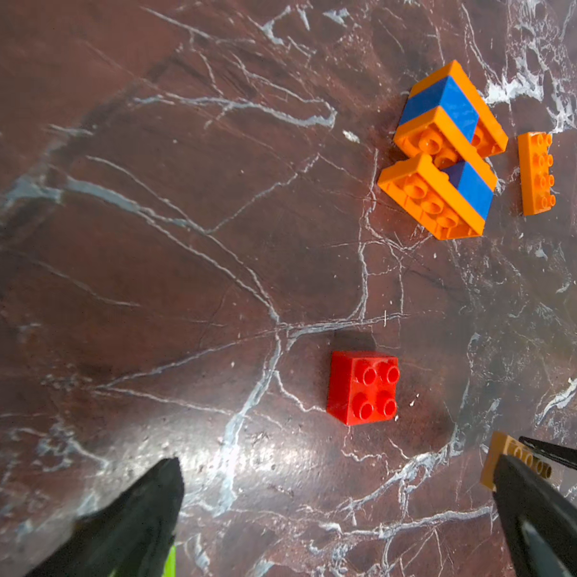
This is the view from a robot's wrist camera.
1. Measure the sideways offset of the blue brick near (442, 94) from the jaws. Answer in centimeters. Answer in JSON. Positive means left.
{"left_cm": -5.7}
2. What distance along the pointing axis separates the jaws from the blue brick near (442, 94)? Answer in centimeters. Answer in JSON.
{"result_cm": 13.6}
